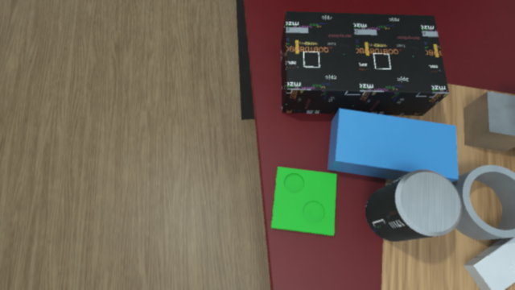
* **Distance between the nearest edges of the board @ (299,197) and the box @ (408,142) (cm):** 0.6 centimetres
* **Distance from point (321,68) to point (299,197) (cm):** 17.9 centimetres
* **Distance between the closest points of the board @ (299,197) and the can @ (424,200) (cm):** 4.3 centimetres
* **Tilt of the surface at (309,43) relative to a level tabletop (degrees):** 0 deg
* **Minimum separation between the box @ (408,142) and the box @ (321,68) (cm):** 1.2 centimetres
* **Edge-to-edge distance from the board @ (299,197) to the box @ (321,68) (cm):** 8.8 centimetres
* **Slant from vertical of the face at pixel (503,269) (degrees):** 90 deg
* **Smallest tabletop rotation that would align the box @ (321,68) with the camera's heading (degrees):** 86 deg
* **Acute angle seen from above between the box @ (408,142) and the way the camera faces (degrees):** 86 deg
